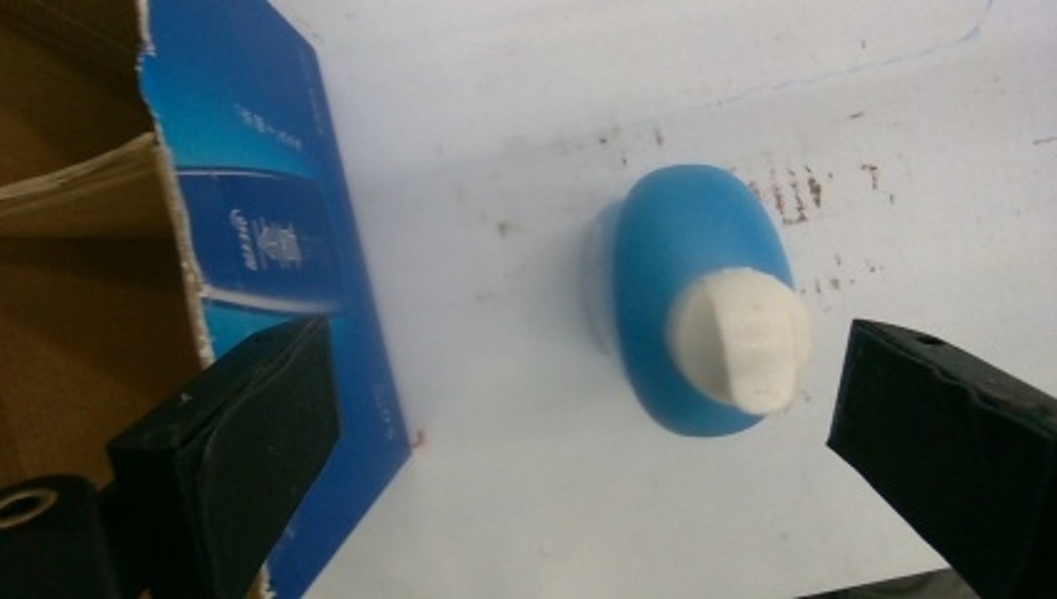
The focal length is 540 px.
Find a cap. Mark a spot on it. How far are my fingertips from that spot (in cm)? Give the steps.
Where the fingertips would meet: pixel (574, 335), depth ≈ 11.4 cm
Cap: pixel (739, 340), depth ≈ 12.2 cm
Forward = object depth - fingertip depth = 12.2 - 11.4 = 0.8 cm
Right of the fingertips ≈ 3.8 cm
Down from the fingertips ≈ 0.2 cm
Distance = sqrt(forward^2 + right^2 + down^2) = sqrt(0.8^2 + 3.8^2 + 0.2^2) = 3.9 cm
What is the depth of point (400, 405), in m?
0.327
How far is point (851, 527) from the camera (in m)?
0.325
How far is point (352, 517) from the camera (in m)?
0.230
